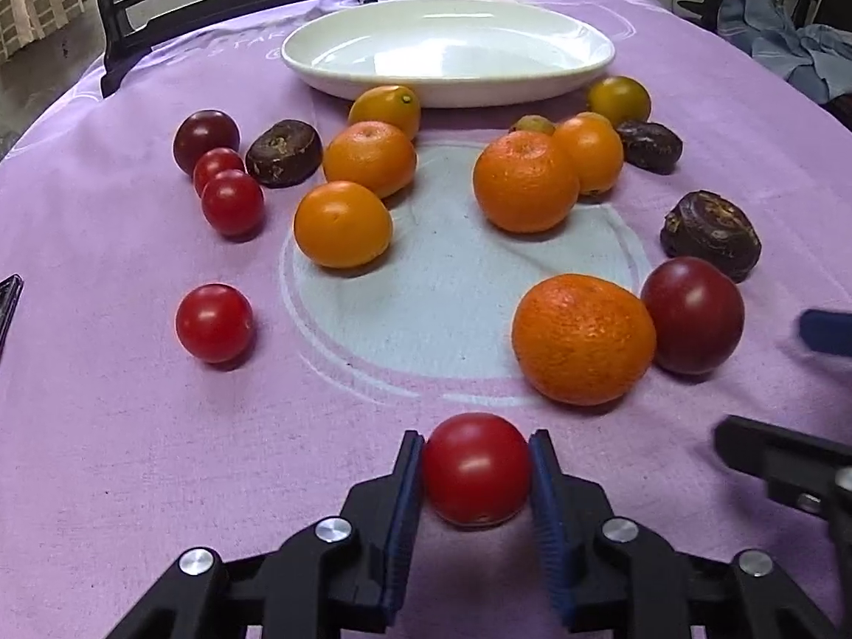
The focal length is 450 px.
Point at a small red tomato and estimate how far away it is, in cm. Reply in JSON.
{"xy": [474, 462], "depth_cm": 10.5}
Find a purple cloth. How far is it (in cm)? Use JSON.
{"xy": [126, 455], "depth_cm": 12.4}
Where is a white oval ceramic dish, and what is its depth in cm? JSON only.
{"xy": [466, 52], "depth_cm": 32.2}
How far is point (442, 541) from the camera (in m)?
0.117
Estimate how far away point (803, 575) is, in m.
0.104
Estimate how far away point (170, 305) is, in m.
0.165
